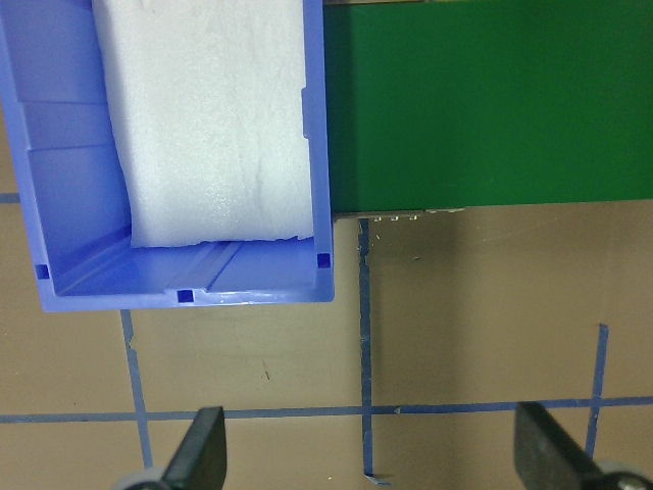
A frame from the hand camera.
Seen from the camera, pixel (x=270, y=293) lies at a depth of 12.5 inches.
The range from the camera to pixel (x=615, y=195) is 14.4 inches.
Pixel (x=451, y=403) is farther from the camera than pixel (x=352, y=134) by 5.6 inches.
Pixel (x=234, y=25) lies at roughly 14.7 inches from the camera.
The distance separating pixel (x=270, y=293) and pixel (x=451, y=403) is roughly 11.0 inches.
